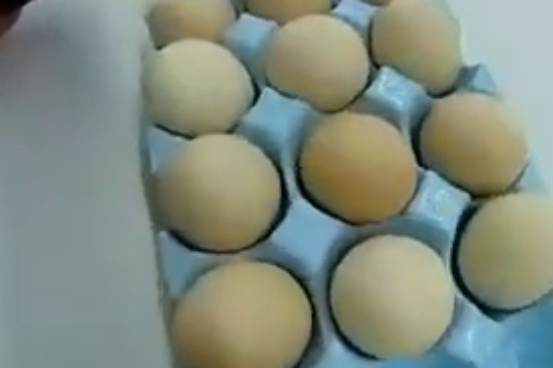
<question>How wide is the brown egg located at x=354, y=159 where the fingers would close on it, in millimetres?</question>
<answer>About 40 millimetres.</answer>
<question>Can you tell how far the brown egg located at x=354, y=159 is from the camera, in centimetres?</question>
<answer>About 13.3 centimetres.</answer>
